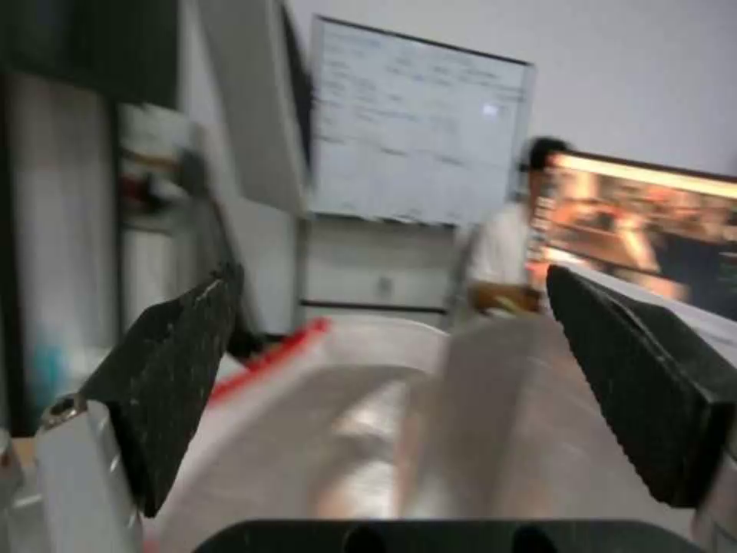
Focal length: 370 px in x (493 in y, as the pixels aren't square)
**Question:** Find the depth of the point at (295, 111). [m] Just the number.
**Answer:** 1.515

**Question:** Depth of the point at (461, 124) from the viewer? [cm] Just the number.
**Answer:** 287.8

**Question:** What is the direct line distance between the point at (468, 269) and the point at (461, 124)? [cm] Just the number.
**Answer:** 126.5

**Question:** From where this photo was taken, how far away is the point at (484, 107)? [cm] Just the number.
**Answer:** 289.0

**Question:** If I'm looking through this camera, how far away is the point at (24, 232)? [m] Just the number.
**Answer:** 0.654

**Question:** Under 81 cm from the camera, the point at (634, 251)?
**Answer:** No.

